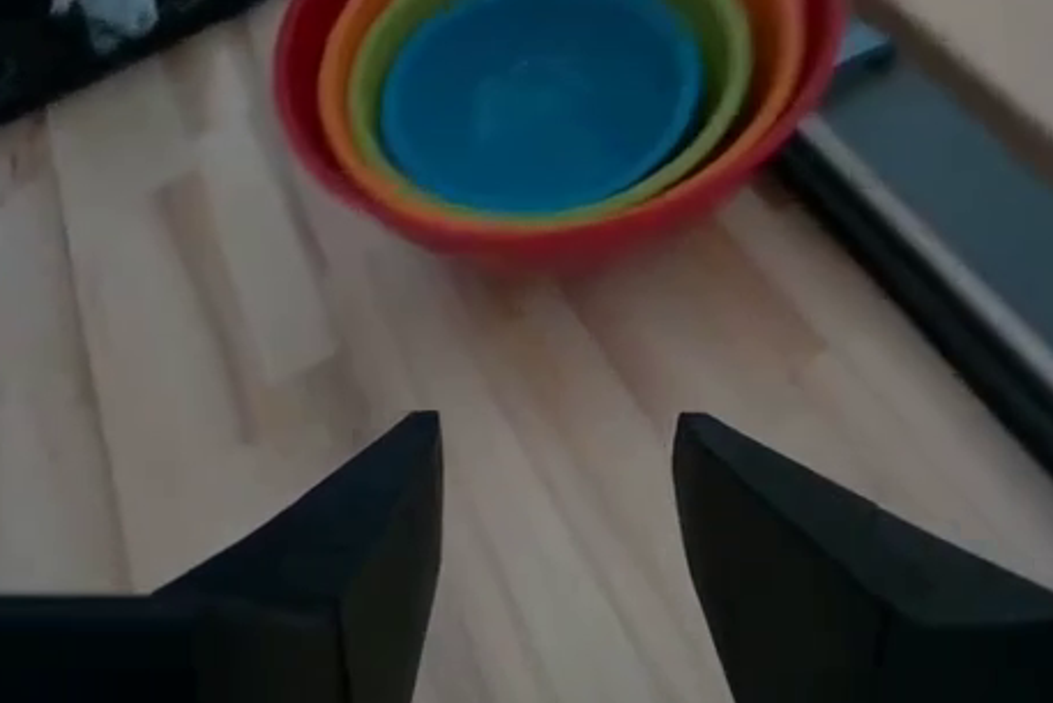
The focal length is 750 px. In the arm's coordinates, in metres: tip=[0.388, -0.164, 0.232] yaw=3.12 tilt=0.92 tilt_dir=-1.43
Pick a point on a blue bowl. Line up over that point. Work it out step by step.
Blue bowl: pixel (542, 91)
Where the gripper would land: (627, 646)
Gap right in the picture: about -0.019 m
Gap up in the picture: about 0.266 m
Picture right, in the arm's axes = (cos(yaw), sin(yaw)) = (cos(3.12), sin(3.12)) = (-1.000, 0.022)
Picture up, in the arm's axes = (-sin(yaw), cos(yaw)) = (-0.022, -1.000)
Move = gap right * picture right + gap up * picture up = -0.019 * (-1.000, 0.022) + 0.266 * (-0.022, -1.000) = (0.013, -0.266) m
Goal = tip + move = (0.388, -0.164) + (0.013, -0.266) = (0.401, -0.430) m
Distance to move = sqrt(0.013^2 + (-0.266)^2) = 0.266 m
Lined up already (within 0.02 m)? 0.266 >= 0.02, so no
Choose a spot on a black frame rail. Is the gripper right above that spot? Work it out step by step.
Black frame rail: pixel (943, 314)
Where the gripper would land: (627, 646)
Gap right in the picture: about 0.151 m
Gap up in the picture: about 0.131 m
Picture right, in the arm's axes = (cos(yaw), sin(yaw)) = (cos(3.12), sin(3.12)) = (-1.000, 0.022)
Picture up, in the arm's axes = (-sin(yaw), cos(yaw)) = (-0.022, -1.000)
Move = gap right * picture right + gap up * picture up = 0.151 * (-1.000, 0.022) + 0.131 * (-0.022, -1.000) = (-0.154, -0.128) m
Goal = tip + move = (0.388, -0.164) + (-0.154, -0.128) = (0.234, -0.292) m
Distance to move = sqrt((-0.154)^2 + (-0.128)^2) = 0.200 m
Lined up (within 0.02 m)? 0.200 >= 0.02, so no
